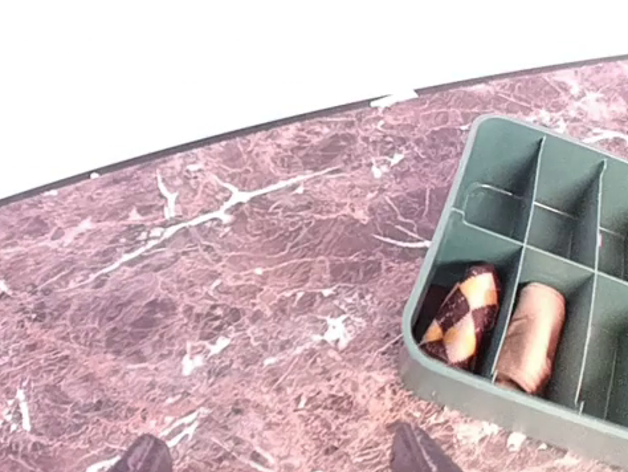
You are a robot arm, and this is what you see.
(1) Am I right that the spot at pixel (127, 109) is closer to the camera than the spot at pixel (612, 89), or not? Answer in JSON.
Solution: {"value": true}
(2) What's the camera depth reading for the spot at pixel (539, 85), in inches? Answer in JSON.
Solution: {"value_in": 20.5}
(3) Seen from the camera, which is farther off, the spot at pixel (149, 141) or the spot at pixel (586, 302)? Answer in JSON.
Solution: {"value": "spot at pixel (149, 141)"}
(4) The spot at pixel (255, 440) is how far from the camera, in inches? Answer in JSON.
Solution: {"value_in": 11.6}
